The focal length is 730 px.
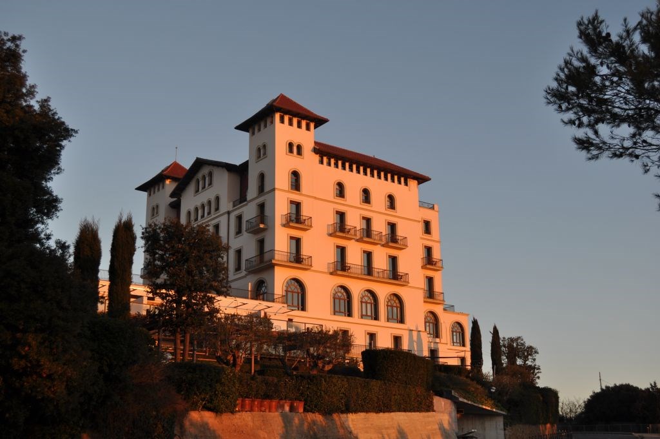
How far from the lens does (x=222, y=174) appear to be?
2219 inches

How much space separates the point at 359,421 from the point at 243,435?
25.8 feet

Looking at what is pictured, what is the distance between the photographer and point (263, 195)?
5169 cm

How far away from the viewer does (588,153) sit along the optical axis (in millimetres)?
19594

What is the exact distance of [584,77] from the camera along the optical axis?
19.6m

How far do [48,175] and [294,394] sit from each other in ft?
40.7

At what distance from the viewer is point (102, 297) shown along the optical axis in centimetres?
3372

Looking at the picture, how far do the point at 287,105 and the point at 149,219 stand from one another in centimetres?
1863

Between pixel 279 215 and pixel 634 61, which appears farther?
pixel 279 215

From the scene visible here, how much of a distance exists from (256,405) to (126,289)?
9804 millimetres

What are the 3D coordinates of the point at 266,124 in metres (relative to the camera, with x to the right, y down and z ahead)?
(-4.62, -6.91, 53.00)

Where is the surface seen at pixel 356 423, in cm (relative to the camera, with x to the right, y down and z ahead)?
(113, 880, 3145)

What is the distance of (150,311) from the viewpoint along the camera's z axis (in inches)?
1314

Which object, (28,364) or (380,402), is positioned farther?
(380,402)

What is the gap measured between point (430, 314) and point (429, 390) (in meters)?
23.3

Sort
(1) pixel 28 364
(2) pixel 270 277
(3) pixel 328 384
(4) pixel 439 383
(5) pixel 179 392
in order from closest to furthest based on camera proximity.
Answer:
1. (1) pixel 28 364
2. (5) pixel 179 392
3. (3) pixel 328 384
4. (4) pixel 439 383
5. (2) pixel 270 277

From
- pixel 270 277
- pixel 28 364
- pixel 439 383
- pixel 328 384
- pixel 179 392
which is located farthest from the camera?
pixel 270 277

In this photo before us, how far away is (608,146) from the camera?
19.4 metres

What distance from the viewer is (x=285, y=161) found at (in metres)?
51.8

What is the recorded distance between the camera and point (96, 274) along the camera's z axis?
105 feet

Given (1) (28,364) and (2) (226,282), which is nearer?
(1) (28,364)

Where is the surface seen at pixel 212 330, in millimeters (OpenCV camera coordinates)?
(-5180, 4897, 32094)

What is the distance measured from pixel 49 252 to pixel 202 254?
11.8 meters
